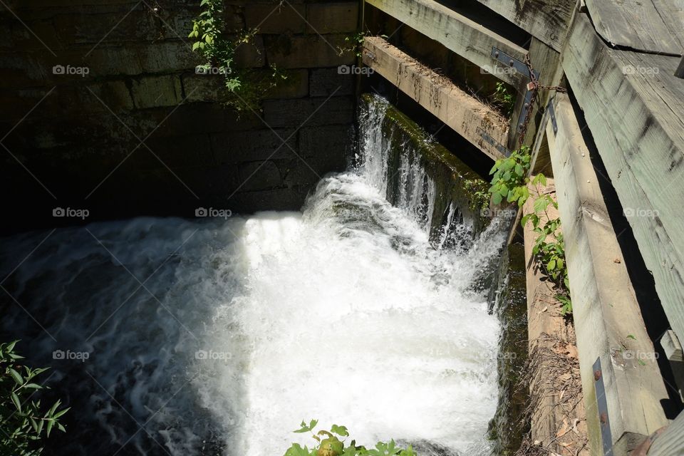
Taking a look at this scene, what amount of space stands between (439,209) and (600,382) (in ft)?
10.2

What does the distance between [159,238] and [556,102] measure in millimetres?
4787

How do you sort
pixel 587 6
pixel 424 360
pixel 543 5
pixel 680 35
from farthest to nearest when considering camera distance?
pixel 424 360
pixel 543 5
pixel 587 6
pixel 680 35

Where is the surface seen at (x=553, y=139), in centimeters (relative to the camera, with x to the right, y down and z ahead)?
(123, -52, 285)

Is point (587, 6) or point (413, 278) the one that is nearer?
point (587, 6)

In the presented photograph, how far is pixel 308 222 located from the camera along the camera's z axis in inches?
239

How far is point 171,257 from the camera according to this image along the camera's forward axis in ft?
18.9

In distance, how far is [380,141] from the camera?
552 cm

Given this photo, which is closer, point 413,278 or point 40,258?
point 413,278

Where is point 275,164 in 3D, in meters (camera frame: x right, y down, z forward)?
(-0.85, -0.80, 6.23)

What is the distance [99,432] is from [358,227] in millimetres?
3001

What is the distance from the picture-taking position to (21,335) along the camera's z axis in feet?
15.9

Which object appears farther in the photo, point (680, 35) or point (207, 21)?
point (207, 21)

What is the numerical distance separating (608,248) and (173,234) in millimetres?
5205

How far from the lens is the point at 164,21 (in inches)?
198

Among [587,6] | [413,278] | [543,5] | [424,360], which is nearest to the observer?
[587,6]

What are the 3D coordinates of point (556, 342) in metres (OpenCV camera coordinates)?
(1.12, 0.60, 2.55)

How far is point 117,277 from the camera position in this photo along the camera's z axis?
18.1 feet

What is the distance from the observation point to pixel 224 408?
398 centimetres

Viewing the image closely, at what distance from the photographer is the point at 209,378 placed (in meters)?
4.23

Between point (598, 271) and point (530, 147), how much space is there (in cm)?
176

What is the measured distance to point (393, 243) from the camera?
5.02 meters

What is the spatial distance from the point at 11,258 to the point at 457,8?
5553mm
